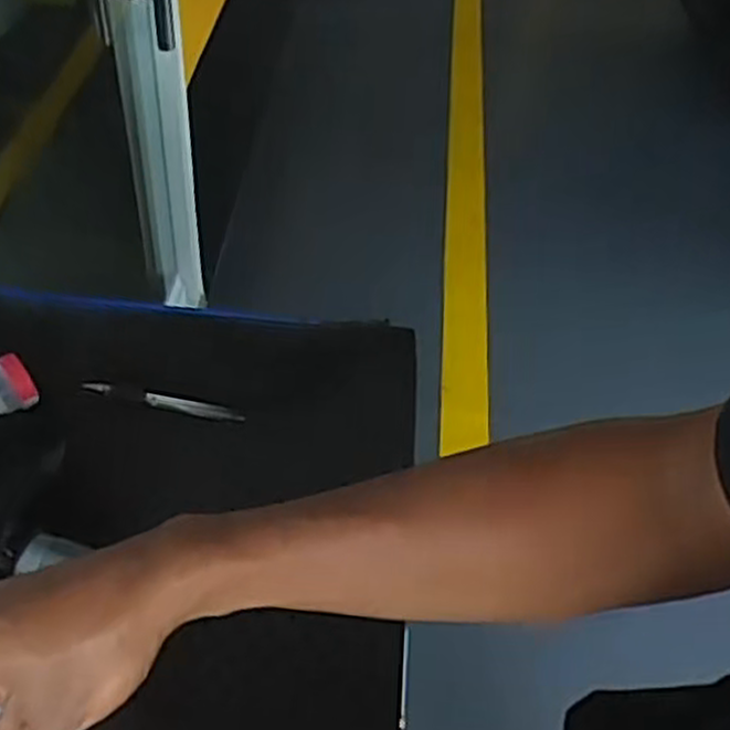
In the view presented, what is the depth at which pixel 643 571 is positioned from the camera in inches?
16.66

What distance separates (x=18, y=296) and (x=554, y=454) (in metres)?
0.511

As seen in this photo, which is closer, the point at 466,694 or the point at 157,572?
the point at 157,572

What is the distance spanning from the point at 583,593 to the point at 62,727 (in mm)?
243

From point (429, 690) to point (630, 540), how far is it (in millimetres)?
199

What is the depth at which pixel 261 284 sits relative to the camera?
1247mm

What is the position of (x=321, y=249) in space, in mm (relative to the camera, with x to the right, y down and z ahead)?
(-55, -145, 1103)

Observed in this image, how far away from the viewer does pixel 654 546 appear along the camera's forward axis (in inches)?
16.47

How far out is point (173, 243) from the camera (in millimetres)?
1980

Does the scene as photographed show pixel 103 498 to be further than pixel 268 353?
No

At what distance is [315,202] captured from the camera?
3.336ft

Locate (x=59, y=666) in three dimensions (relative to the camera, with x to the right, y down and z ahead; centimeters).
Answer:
(-12.8, 12.6, 35.9)

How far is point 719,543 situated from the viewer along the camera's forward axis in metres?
0.417

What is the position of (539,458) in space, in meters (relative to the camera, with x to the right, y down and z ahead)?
(0.080, 0.043, 0.417)

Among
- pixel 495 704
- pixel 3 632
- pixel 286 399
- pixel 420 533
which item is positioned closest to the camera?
pixel 3 632

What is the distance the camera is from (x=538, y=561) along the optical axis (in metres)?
0.416

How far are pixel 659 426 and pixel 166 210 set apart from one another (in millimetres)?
1642

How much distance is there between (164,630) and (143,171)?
1.645 meters

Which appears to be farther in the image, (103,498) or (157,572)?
(103,498)

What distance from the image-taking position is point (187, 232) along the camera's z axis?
1889 mm

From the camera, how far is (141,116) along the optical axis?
1695 mm

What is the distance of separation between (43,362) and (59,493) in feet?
0.532

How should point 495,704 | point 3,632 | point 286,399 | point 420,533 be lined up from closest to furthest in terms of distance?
1. point 3,632
2. point 420,533
3. point 495,704
4. point 286,399
